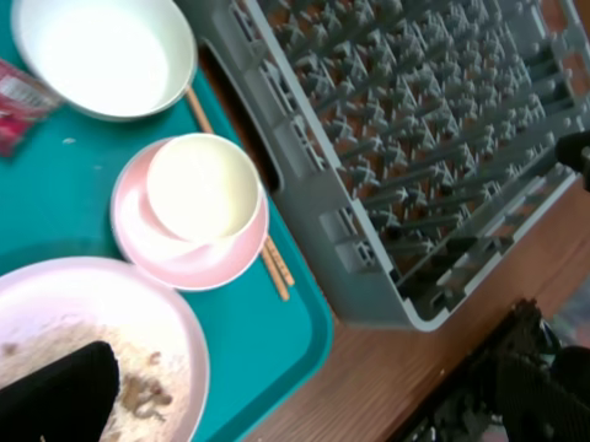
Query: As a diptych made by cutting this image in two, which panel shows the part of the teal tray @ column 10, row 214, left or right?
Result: left
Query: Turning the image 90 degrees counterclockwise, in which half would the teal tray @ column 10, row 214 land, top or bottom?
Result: bottom
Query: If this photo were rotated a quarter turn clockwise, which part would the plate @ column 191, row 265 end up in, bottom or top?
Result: top
